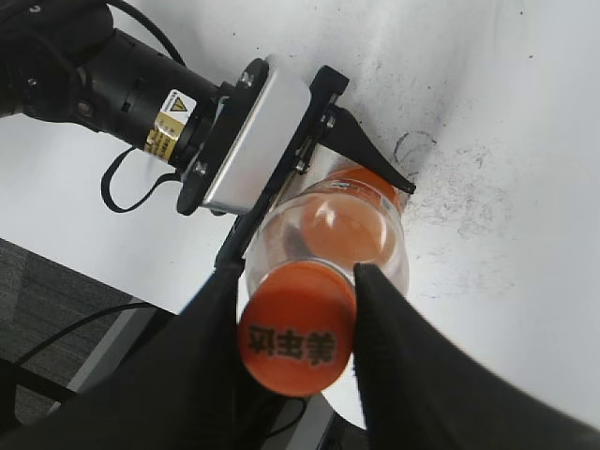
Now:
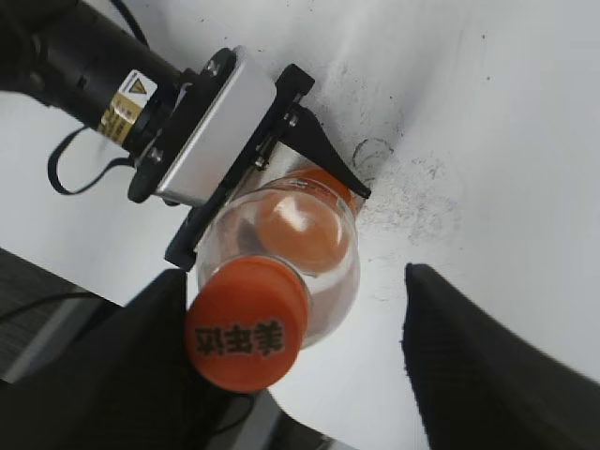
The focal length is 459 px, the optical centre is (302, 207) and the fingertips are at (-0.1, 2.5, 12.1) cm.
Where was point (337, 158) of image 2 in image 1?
[377, 156]
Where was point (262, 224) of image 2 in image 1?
[306, 229]
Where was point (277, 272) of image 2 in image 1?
[325, 276]
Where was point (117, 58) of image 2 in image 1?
[157, 80]
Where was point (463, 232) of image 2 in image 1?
[516, 221]
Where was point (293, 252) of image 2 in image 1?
[340, 255]
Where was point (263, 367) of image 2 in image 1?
[312, 376]
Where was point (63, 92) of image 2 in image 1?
[109, 117]
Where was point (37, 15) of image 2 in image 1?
[79, 48]
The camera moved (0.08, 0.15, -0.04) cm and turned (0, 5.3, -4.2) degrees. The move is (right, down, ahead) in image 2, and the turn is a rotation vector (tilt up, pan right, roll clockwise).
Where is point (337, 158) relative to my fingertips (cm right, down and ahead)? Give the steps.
Same point in image 1: (377, 156)
Lens distortion: small
With the camera's turn undone = (377, 156) rotated by (0, -5.3, 4.2) degrees = (337, 161)
Shift in y = 161 − 158 = 3 px, too small to triangulate
Depth ≈ 28.5 cm
Right of the camera = (x − centre x) × depth / focal length = (337 − 302) × 28.5 / 459 = 2.2 cm
Down from the camera = (y − centre y) × depth / focal length = (158 − 207) × 28.5 / 459 = -3.0 cm
From the fingertips = (right, down, depth) − fingertips = (2.2, -3.0, 28.5) − (-0.1, 2.5, 12.1) = (2.3, -5.5, 16.4) cm
Is that point where the fingertips would close? no
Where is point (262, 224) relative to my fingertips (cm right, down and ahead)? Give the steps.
Same point in image 1: (306, 229)
Lens distortion: small
With the camera's turn undone = (306, 229) rotated by (0, -5.3, 4.2) degrees = (262, 228)
Shift in y = 228 − 224 = 4 px, too small to triangulate
Depth ≈ 15.0 cm
Right of the camera = (x − centre x) × depth / focal length = (262 − 302) × 15.0 / 459 = -1.3 cm
Down from the camera = (y − centre y) × depth / focal length = (224 − 207) × 15.0 / 459 = 0.6 cm
From the fingertips = (right, down, depth) − fingertips = (-1.3, 0.6, 15.0) − (-0.1, 2.5, 12.1) = (-1.2, -1.9, 2.9) cm
Is that point where the fingertips would close? no
